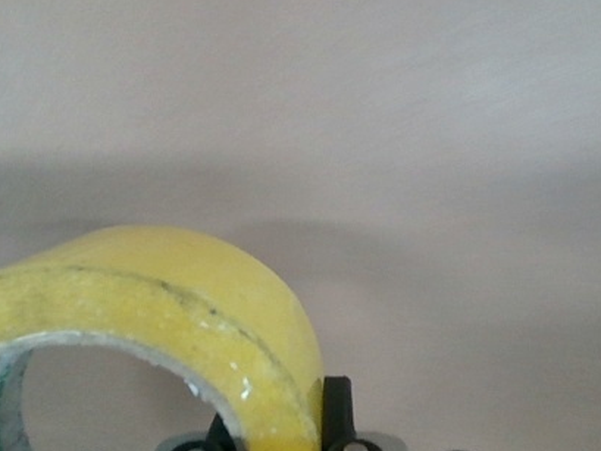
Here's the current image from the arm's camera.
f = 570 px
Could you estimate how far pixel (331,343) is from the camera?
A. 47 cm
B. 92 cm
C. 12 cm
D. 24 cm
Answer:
D.
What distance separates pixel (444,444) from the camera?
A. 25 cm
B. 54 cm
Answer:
A.
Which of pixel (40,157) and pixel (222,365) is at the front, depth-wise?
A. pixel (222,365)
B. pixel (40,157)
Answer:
A.
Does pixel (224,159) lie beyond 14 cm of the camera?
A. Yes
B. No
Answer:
A.
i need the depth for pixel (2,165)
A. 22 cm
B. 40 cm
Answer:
A.
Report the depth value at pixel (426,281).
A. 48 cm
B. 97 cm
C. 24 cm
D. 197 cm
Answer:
C.
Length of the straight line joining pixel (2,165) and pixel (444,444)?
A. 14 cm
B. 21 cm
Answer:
B.
